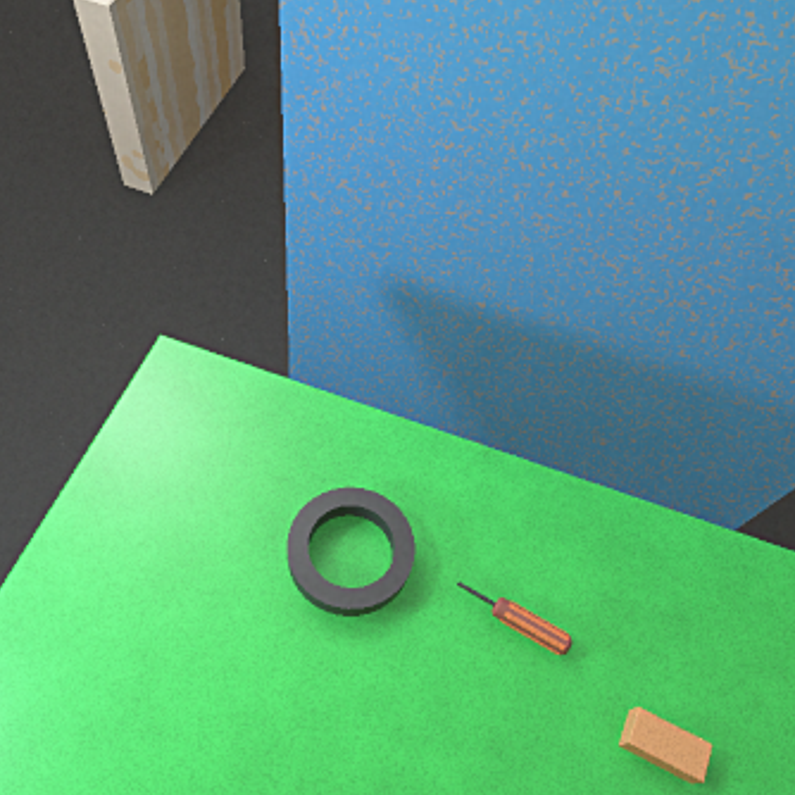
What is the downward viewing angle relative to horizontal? 57°
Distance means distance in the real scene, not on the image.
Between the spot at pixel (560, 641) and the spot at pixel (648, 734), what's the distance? 9.6 cm
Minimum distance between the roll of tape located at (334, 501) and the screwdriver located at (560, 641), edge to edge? 4.3 cm
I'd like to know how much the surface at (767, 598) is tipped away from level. 0°
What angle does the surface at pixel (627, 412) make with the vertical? 0°
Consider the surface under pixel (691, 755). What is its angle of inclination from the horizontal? 0°
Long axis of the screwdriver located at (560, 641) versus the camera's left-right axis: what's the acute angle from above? 29°
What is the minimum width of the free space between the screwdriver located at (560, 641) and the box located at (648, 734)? 6.7 cm
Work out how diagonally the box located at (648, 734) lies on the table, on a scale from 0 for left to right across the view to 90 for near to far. 26°
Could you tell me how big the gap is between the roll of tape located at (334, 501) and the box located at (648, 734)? 21.4 cm
